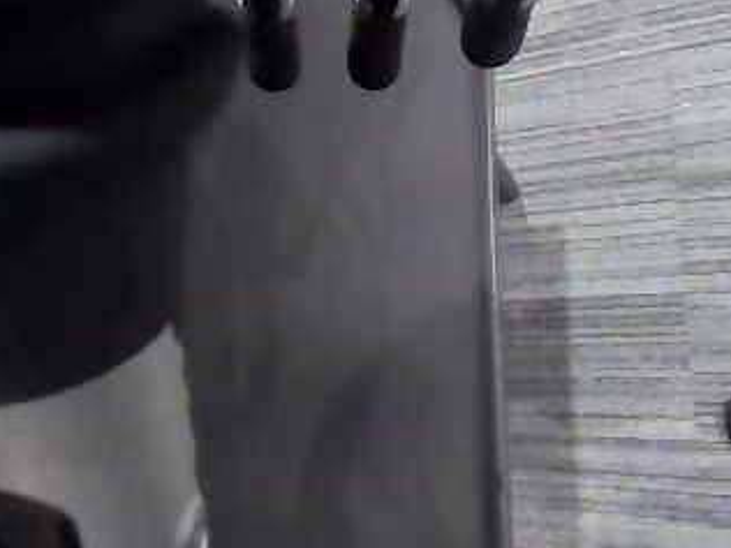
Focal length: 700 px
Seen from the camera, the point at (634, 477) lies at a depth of five hundred eighty-five millimetres.
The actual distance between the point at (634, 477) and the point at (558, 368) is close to one hundred one millimetres.
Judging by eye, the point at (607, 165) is six hundred thirty-five millimetres from the camera.
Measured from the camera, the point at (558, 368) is six hundred twenty-three millimetres away.
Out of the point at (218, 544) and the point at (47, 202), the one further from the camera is the point at (218, 544).
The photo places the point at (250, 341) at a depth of one hundred sixty-nine millimetres.
